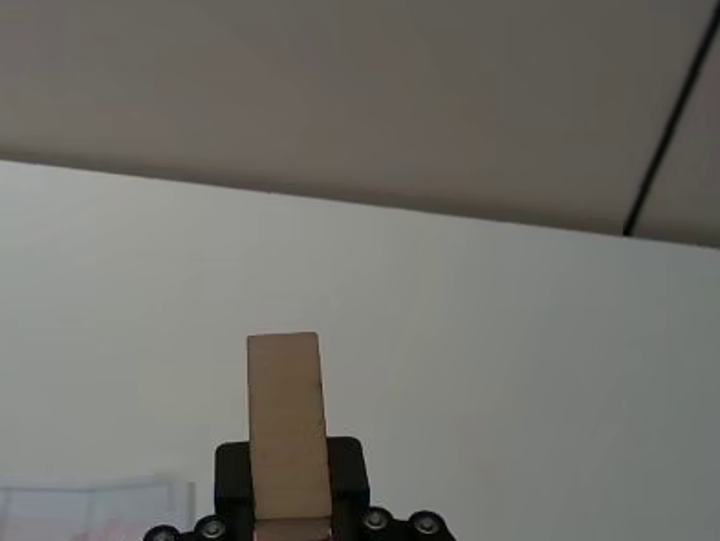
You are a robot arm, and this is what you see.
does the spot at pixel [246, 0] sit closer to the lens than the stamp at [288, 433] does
No

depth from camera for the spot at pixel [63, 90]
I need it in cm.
36.6 centimeters

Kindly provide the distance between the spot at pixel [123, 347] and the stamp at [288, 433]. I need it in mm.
170 millimeters

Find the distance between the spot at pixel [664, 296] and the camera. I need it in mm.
335 millimeters

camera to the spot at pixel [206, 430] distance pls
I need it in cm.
28.8 centimeters

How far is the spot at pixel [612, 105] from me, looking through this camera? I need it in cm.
31.5 centimeters

